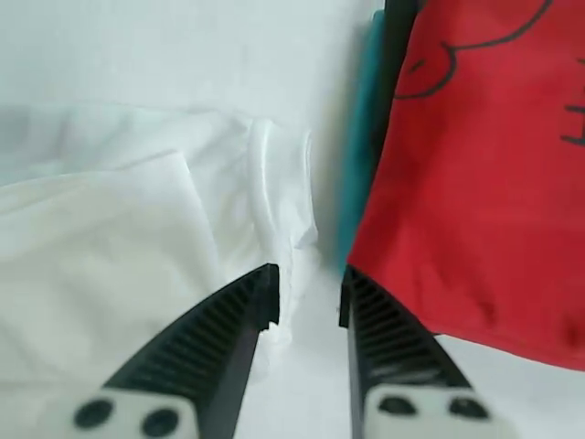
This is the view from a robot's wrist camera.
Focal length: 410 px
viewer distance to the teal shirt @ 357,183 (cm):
18.5
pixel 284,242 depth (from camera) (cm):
19.3
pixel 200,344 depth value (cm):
9.5
